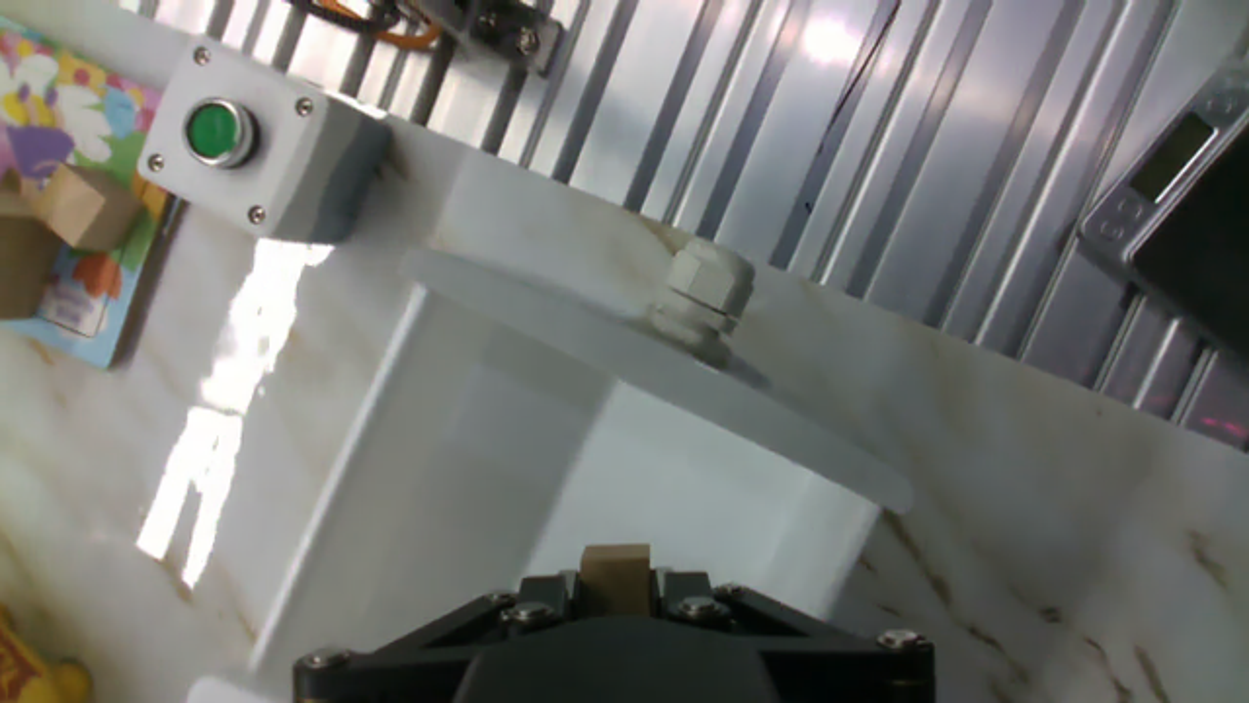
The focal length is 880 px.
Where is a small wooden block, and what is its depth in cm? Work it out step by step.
Pixel: (88, 206)
Edges: (65, 241), (110, 175)
Apparent span = sqrt((110 - 65)**2 + (241 - 175)**2) = 80 px
Physical span ~ 3.9 cm
Depth = focal length * physical span / apparent span = 880 * 3.9 / 80 = 42.9 cm
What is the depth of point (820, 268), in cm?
43.8
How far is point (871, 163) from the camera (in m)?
0.433
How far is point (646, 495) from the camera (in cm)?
34.3
